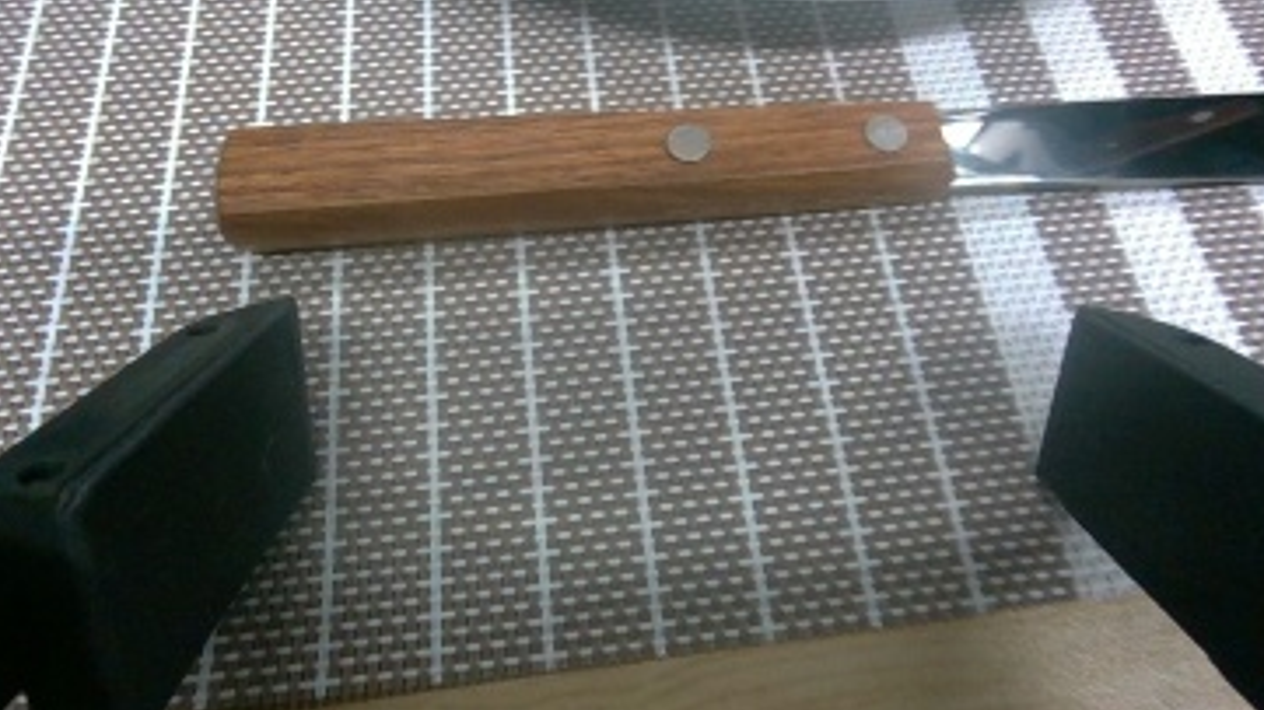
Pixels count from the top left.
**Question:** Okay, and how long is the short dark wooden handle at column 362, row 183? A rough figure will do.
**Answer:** Roughly 10 cm at its longest.

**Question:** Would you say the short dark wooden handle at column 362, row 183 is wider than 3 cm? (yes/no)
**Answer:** no

